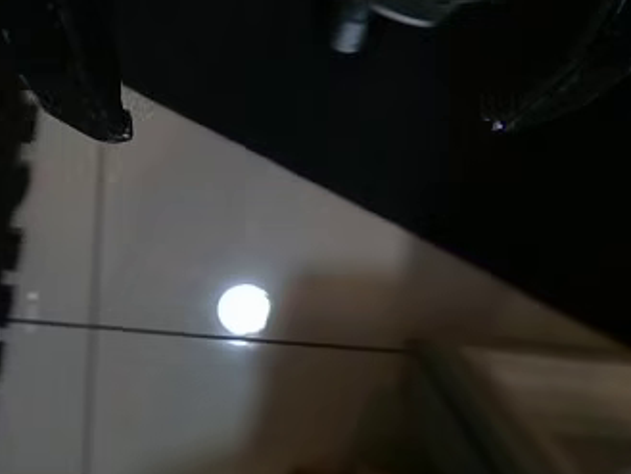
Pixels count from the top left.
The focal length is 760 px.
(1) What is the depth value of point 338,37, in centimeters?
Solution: Approx. 66.0 centimeters
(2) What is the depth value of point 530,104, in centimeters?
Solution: Approx. 10.4 centimeters
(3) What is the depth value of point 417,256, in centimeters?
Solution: Approx. 71.7 centimeters
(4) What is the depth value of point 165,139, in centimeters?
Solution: Approx. 66.3 centimeters
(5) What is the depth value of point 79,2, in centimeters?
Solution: Approx. 7.9 centimeters
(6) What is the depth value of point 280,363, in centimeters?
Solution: Approx. 72.3 centimeters
